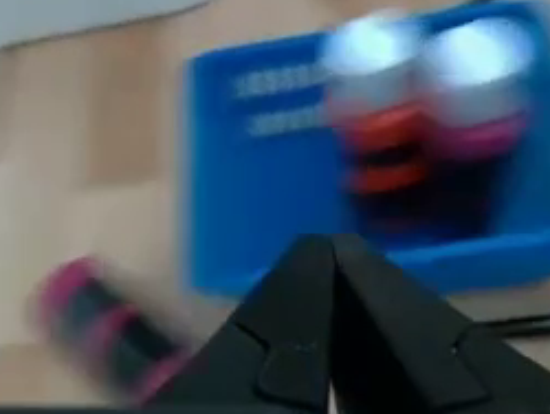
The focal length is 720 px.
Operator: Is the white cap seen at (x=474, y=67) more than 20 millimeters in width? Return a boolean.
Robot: True
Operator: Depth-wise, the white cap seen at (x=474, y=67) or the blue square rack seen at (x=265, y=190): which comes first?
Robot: The white cap
